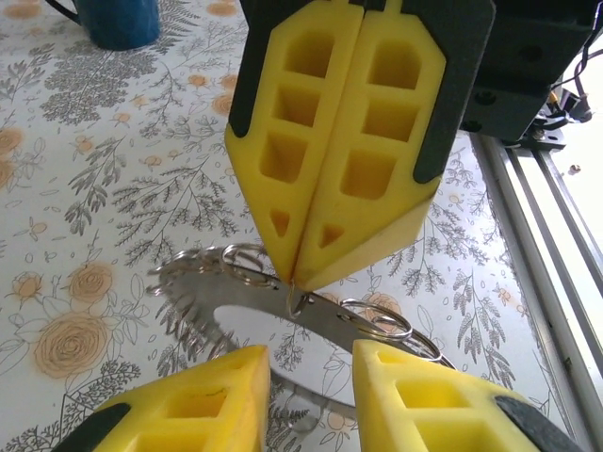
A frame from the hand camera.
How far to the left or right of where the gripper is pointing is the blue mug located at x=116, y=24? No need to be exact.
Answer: left: 205 mm
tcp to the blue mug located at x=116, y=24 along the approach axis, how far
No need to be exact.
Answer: 374 mm
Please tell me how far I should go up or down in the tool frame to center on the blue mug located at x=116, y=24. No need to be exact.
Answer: up: 97 mm
